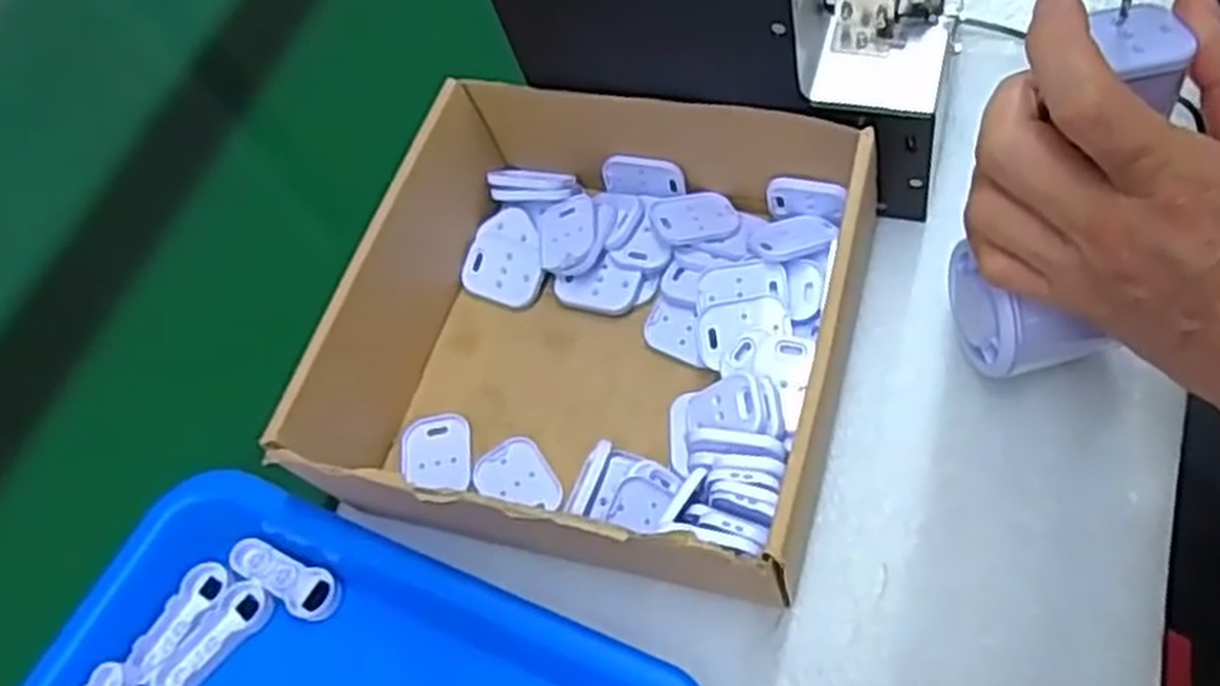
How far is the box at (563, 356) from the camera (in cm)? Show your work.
Edges: (345, 271), (842, 383)
True span ≈ 21.7 cm
Span in pixels = √((842 - 345)² + (383 - 271)²) = 509 px
Focal length ≈ 960 px
Distance from the camera = focal length × true span / span in pixels = 960 × 21.7 / 509 = 40.9 cm
